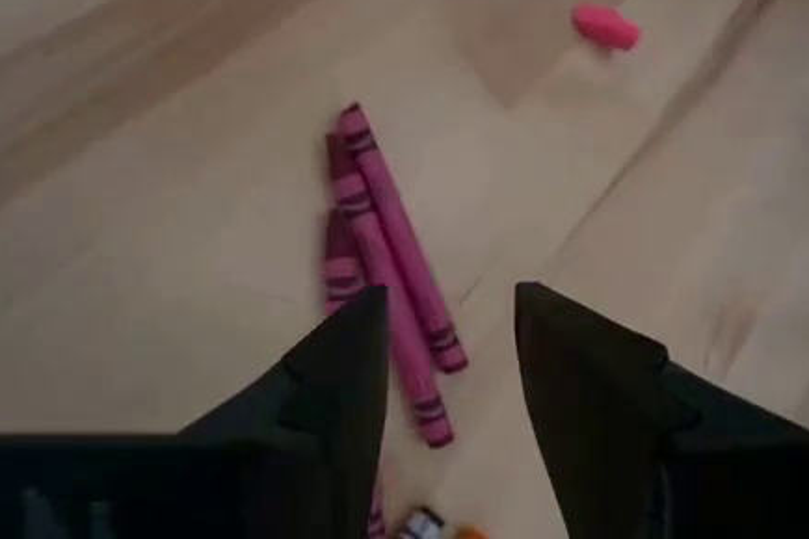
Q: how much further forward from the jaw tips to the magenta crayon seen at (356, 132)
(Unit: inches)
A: 2.7
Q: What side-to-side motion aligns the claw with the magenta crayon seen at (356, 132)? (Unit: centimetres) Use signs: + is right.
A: -2.4
